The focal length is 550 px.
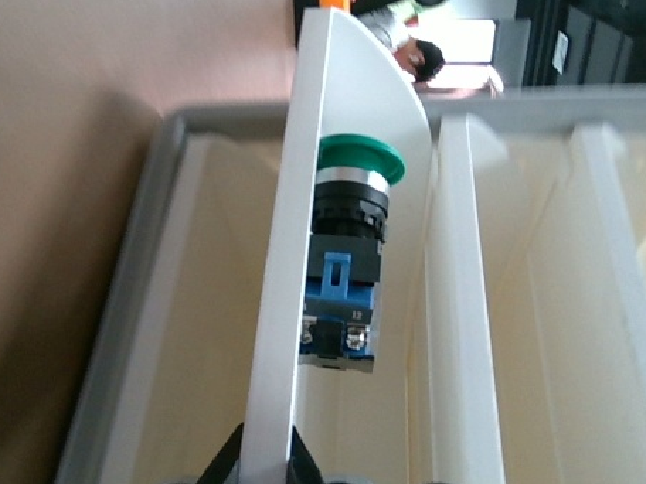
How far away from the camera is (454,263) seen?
23.3cm

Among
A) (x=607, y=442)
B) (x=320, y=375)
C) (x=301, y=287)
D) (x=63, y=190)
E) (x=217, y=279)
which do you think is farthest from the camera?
(x=320, y=375)

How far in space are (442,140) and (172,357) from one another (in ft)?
0.537

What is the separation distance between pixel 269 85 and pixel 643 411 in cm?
47.5

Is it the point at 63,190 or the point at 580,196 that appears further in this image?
the point at 580,196

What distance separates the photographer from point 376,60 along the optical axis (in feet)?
0.796

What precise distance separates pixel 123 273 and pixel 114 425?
0.066m

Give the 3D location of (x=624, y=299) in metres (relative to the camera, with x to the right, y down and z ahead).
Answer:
(0.121, 0.023, 0.224)

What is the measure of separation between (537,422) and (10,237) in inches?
10.92

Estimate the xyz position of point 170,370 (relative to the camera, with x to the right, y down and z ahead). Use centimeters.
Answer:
(-6.8, 5.7, 24.0)

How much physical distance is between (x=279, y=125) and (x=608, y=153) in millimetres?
162

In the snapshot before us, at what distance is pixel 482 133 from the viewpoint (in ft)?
0.919

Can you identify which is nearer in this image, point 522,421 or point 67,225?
point 67,225

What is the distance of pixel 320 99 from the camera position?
0.634 feet

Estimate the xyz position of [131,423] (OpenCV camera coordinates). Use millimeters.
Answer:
(-76, 72, 212)

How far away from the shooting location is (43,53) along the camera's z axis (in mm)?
186

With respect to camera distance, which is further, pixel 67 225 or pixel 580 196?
pixel 580 196

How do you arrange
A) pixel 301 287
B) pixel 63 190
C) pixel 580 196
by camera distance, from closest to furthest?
pixel 301 287
pixel 63 190
pixel 580 196

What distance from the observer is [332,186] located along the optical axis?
210 mm

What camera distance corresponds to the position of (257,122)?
0.289m

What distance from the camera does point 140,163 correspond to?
27.1 centimetres

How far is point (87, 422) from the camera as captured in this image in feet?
0.682

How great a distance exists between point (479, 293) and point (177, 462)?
5.93 inches
